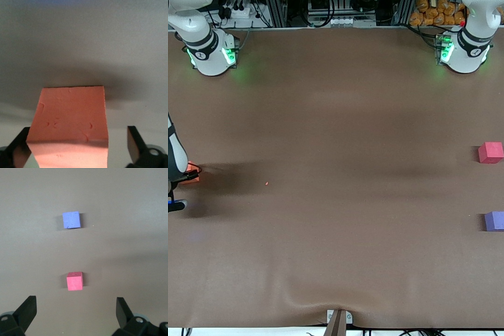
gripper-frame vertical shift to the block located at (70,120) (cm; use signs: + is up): +2.3
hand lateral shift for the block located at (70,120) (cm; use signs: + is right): -0.6
